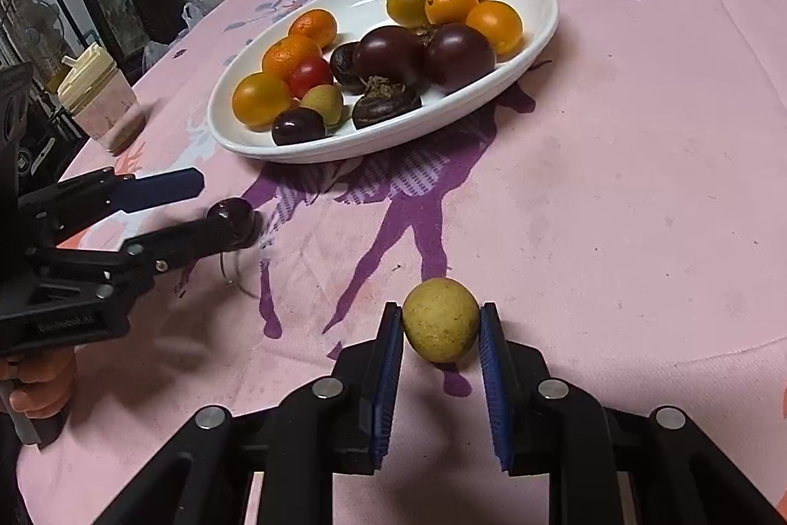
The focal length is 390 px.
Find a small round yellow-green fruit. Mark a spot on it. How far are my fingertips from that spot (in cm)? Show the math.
Where the fingertips would meet: pixel (444, 324), depth ≈ 12.9 cm
Small round yellow-green fruit: pixel (440, 320), depth ≈ 11.4 cm
Ahead = object depth − fingertip depth = 11.4 − 12.9 = -1.5 cm
Right of the fingertips ≈ -0.1 cm
Down from the fingertips ≈ -0.6 cm
Straight-line distance = √(ahead² + right² + down²) = √((-1.5)² + (-0.1)² + (-0.6)²) = 1.6 cm
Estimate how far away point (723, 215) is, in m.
0.13
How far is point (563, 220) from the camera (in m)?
0.15
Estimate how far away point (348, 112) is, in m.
0.23
